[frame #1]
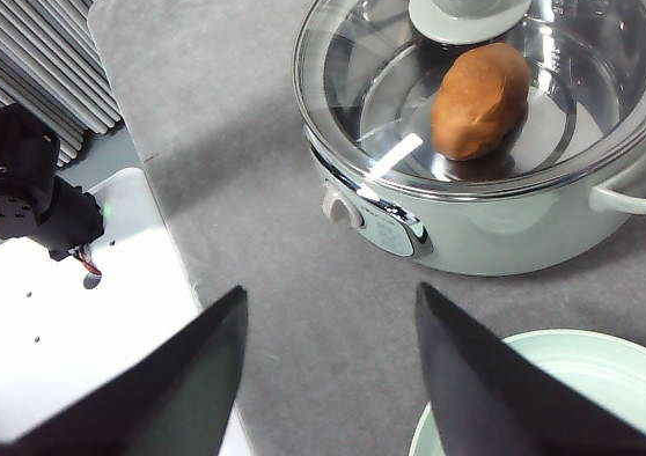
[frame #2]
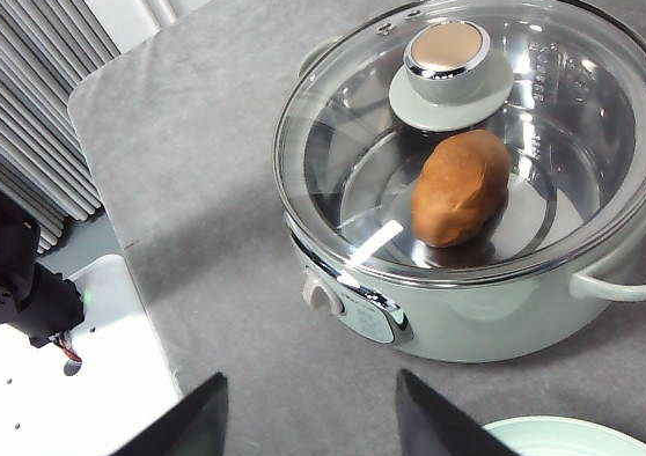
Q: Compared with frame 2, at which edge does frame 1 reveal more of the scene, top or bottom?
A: bottom
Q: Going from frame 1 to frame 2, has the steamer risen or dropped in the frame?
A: dropped
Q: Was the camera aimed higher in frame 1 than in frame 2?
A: no
